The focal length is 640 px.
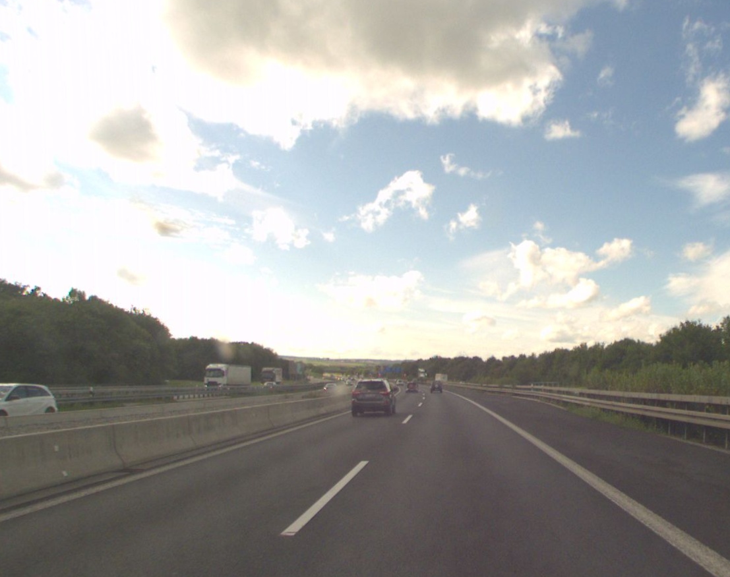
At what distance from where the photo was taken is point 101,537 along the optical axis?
22.0 feet

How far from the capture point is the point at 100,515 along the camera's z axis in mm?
7808

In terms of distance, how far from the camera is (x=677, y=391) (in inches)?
696

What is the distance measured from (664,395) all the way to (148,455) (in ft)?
47.7

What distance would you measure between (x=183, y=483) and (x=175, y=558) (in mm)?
4694

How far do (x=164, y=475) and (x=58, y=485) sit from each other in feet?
5.06

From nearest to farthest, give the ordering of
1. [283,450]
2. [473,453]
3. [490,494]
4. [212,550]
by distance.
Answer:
[212,550] < [490,494] < [473,453] < [283,450]

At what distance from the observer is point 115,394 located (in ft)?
157

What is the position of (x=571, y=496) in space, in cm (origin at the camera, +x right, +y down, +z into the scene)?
(276, 270, 795)

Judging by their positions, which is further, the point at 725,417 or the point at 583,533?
the point at 725,417

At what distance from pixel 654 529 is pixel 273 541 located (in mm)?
3769

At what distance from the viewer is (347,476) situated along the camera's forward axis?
405 inches

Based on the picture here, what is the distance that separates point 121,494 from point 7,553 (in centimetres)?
320

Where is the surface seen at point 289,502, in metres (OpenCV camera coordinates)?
(-0.94, 2.73, 8.16)

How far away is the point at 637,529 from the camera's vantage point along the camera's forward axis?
5.89m

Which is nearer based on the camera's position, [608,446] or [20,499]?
[20,499]

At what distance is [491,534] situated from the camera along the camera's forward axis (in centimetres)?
605

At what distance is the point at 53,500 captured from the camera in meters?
9.04

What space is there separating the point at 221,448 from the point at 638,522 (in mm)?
11324

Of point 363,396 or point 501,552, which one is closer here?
point 501,552

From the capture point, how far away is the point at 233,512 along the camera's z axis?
25.4 feet

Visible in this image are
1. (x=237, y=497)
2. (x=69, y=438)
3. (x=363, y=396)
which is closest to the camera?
(x=237, y=497)

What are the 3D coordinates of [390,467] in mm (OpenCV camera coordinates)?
(481, 3158, 11142)
